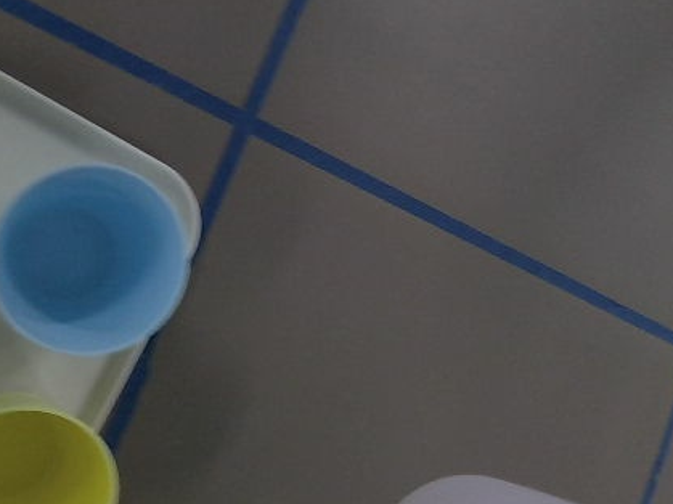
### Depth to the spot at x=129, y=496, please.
Looks like 41.5 cm.

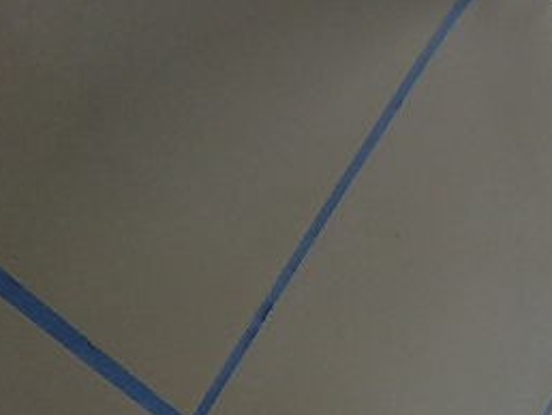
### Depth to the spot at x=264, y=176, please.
Looks like 55.3 cm.

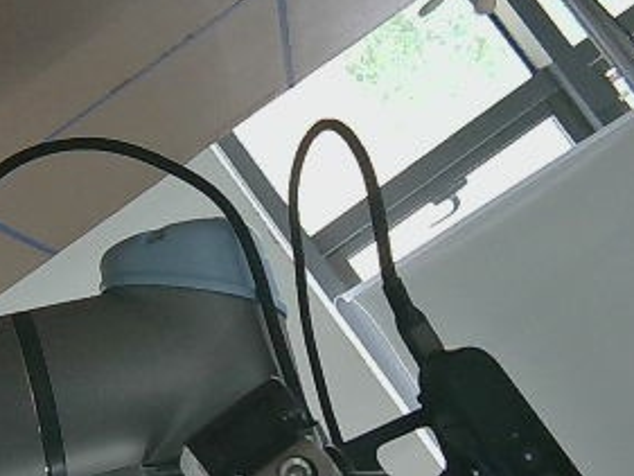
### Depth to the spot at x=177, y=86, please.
Looks like 116.0 cm.

